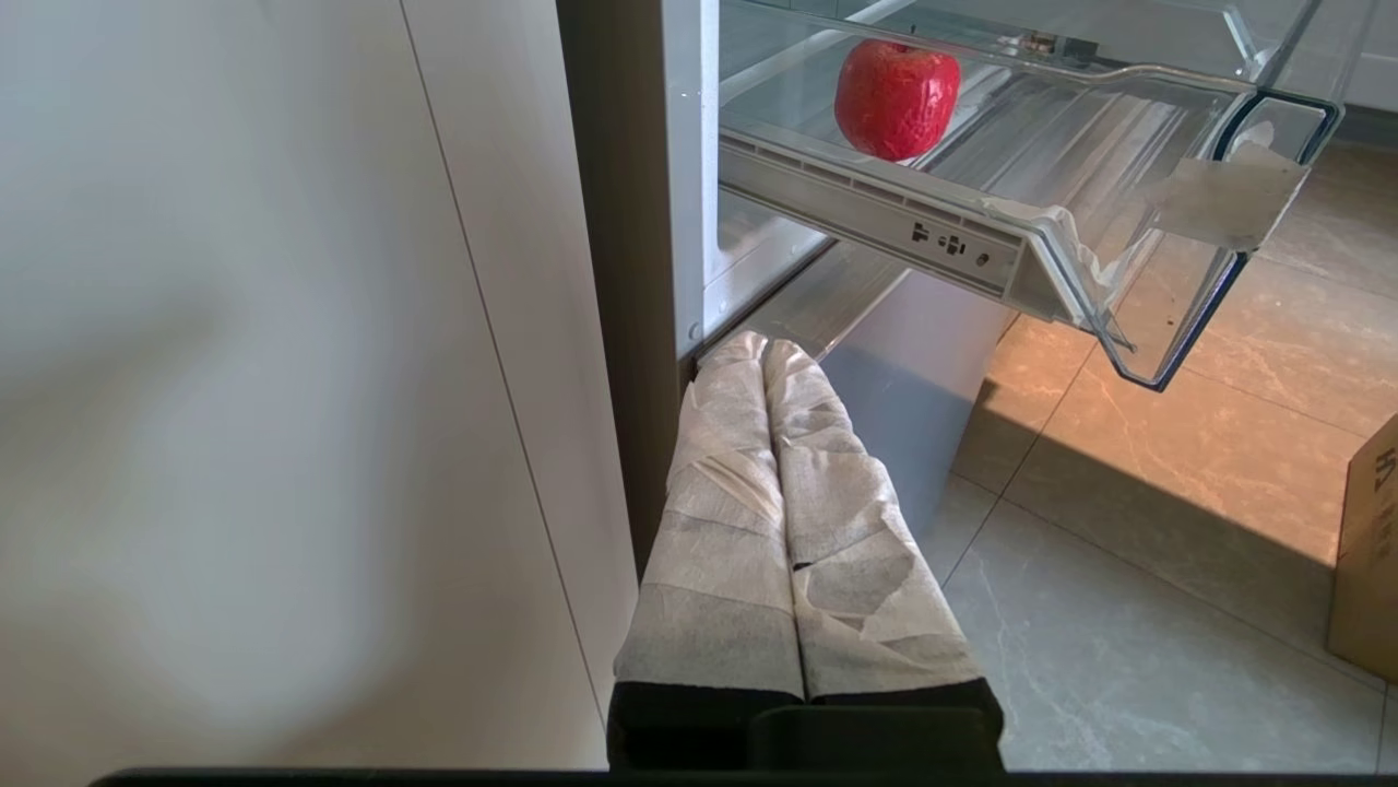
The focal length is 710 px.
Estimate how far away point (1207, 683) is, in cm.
106.0
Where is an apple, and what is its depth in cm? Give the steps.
Pixel: (900, 80)
Endpoints: (837, 88), (950, 115)
Apparent size = sqrt((950 - 837)^2 + (115 - 88)^2) = 116 px
Actual size: about 7.3 cm
Depth = focal length * actual size / apparent size = 710 * 7.3 / 116 = 44.7 cm
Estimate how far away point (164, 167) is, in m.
0.184
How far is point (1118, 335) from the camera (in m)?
0.334
